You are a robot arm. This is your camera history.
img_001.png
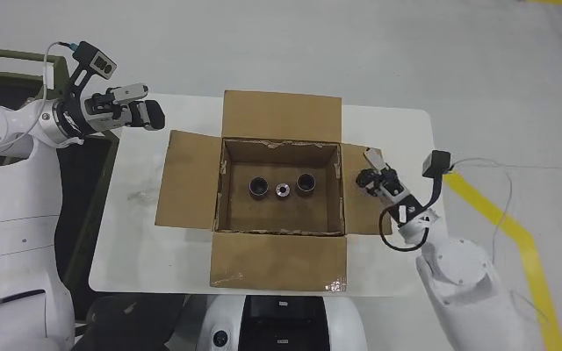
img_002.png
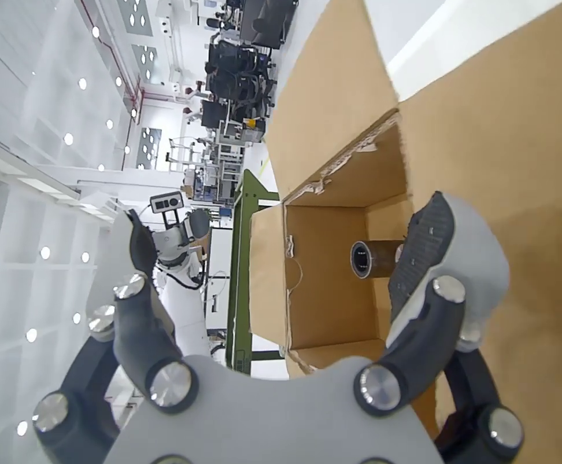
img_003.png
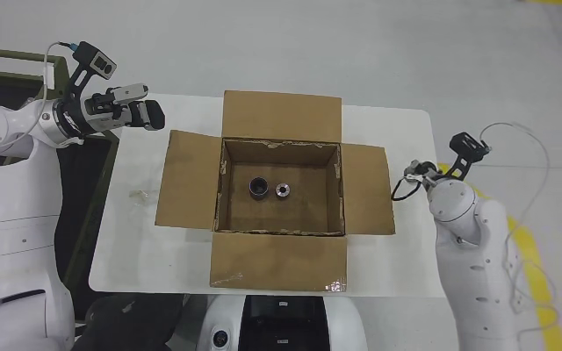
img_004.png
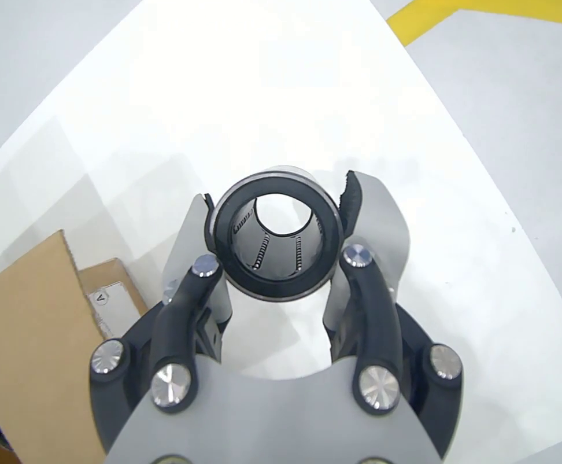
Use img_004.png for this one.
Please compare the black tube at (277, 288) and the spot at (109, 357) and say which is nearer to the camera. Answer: The spot at (109, 357)
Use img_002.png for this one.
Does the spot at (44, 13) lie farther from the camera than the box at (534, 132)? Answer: Yes
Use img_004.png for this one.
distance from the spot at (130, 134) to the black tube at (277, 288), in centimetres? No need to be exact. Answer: Around 28 centimetres
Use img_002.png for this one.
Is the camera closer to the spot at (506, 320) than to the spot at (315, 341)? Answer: Yes
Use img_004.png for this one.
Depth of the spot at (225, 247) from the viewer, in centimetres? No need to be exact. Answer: Around 10 centimetres
